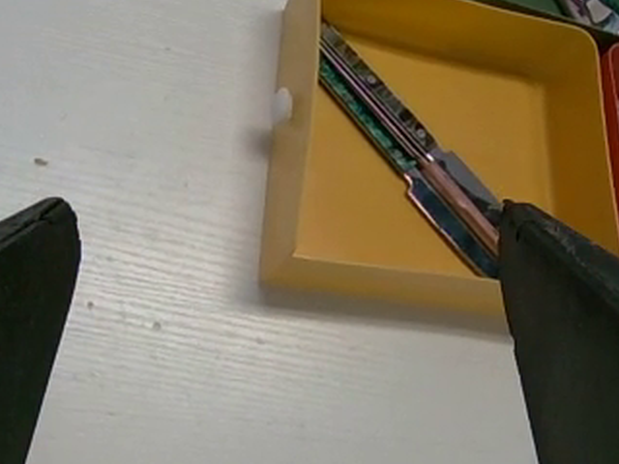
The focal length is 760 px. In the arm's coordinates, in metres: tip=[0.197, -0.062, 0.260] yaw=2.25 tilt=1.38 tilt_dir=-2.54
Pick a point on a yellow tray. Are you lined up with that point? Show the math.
Yellow tray: at (505, 86)
Where the gripper would land if lowered straight down: (111, 399)
Error right in the picture: about 0.239 m
Error up in the picture: about 0.218 m
Picture right, in the arm's axes = (cos(yaw), sin(yaw)) = (cos(2.25), sin(2.25)) = (-0.628, 0.778)
Picture up, in the arm's axes = (-sin(yaw), cos(yaw)) = (-0.778, -0.628)
Move = error right * picture right + error up * picture up = 0.239 * (-0.628, 0.778) + 0.218 * (-0.778, -0.628) = (-0.320, 0.049) m
Goal = tip + move = (0.197, -0.062) + (-0.320, 0.049) = (-0.123, -0.013) m
Length of the move = sqrt((-0.320)^2 + 0.049^2) = 0.324 m
Lined up (within 0.02 m)? 0.324 >= 0.02, so no
